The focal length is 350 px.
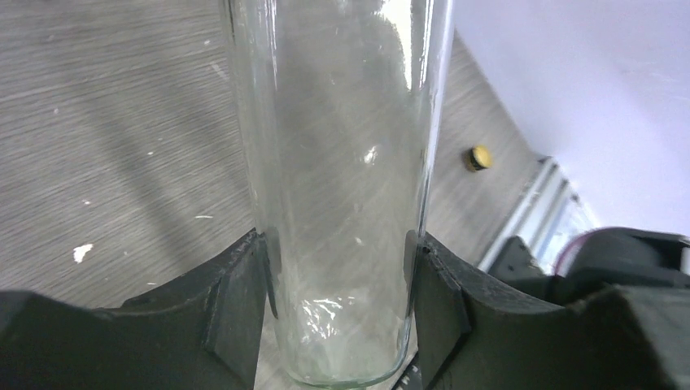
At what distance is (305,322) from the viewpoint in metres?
0.128

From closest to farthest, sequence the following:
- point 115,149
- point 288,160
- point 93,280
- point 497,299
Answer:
point 497,299, point 288,160, point 93,280, point 115,149

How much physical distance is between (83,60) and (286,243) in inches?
7.67

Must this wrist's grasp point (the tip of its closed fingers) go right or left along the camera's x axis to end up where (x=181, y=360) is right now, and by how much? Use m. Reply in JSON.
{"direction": "left", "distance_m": 0.027}

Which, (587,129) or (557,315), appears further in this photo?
(587,129)

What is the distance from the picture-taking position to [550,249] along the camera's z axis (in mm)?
446

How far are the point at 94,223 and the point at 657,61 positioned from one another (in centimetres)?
58.4

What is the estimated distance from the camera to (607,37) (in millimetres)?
432

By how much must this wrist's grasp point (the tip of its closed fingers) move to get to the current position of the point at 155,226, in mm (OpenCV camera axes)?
(-108, -1, 54)

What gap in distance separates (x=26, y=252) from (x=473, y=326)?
206 mm

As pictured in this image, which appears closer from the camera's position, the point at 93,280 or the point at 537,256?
the point at 93,280

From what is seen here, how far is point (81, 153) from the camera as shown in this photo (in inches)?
7.67

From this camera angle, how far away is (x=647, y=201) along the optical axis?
1.609 feet

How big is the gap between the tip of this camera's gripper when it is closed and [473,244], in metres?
0.258

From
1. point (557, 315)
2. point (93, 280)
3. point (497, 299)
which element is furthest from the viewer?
point (93, 280)

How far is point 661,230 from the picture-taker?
0.497 m

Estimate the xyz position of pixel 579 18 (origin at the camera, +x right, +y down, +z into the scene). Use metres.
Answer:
(0.296, -0.226, 0.438)

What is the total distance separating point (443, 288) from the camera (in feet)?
0.285

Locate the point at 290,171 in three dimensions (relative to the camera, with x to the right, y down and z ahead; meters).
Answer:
(-0.016, -0.008, 0.105)

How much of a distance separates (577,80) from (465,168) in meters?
0.229

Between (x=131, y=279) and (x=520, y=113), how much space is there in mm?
529

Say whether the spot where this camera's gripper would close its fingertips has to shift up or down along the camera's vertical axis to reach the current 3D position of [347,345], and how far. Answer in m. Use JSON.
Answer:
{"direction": "down", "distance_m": 0.038}

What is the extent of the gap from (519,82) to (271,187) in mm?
513

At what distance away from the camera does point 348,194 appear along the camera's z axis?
0.108 m

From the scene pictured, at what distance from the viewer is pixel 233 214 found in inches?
9.17

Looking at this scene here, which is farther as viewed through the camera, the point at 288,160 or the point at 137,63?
the point at 137,63

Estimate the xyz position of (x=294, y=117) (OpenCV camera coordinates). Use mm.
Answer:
(-14, -22, 99)
